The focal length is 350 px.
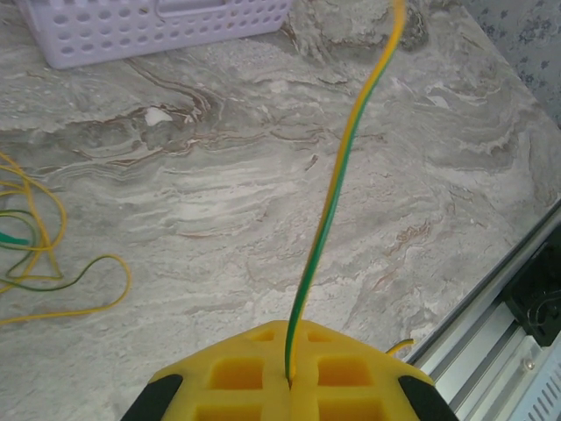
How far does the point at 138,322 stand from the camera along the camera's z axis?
0.771ft

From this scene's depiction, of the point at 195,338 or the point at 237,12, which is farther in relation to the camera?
the point at 237,12

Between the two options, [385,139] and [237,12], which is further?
[385,139]

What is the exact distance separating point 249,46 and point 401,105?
0.20 m

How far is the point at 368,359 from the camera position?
7.0 cm

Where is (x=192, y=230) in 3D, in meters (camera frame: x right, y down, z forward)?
(-0.073, 0.015, 0.273)

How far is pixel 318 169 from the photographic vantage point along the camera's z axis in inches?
13.42

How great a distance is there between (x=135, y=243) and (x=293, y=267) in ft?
0.41

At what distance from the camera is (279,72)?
370 millimetres

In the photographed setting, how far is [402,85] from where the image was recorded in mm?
442

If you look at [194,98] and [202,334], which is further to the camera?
[194,98]

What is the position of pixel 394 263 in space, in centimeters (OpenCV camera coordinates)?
(10.6, 5.1, 33.3)

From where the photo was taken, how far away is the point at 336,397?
5.9cm

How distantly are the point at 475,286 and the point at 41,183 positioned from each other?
0.41 meters

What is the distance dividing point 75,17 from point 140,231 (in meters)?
0.16

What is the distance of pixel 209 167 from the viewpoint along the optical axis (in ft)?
0.98

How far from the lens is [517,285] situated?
1.222ft
